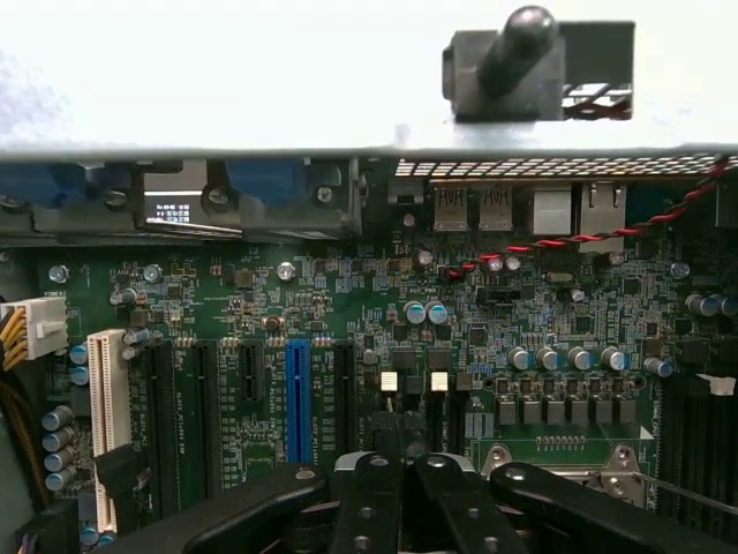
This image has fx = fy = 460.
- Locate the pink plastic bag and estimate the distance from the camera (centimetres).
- I can't spot any pink plastic bag.
- what is distance of the spot at pixel 247,263 to the camera
- ~19.9 cm
- What distance is the motherboard at 347,313 from the camera at?
- ~20.0 cm
